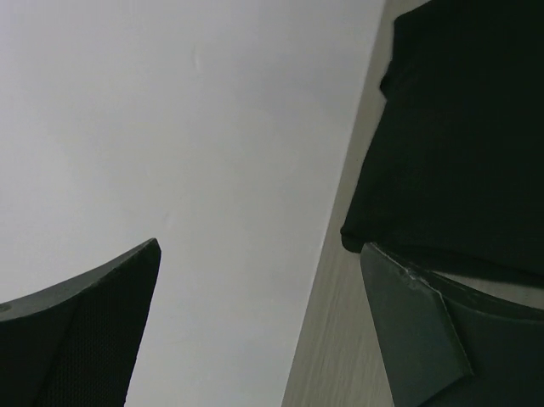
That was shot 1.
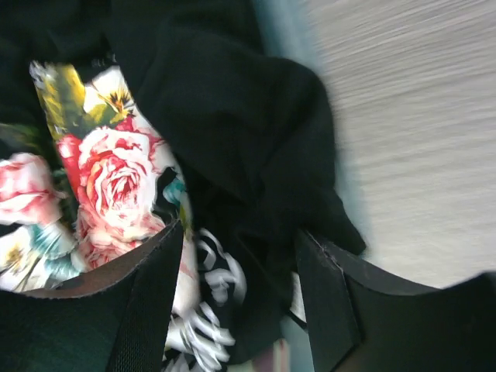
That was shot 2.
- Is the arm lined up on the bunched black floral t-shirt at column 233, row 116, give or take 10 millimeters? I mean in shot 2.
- No
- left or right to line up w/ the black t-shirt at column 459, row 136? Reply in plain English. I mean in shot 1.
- Going by the photo, right.
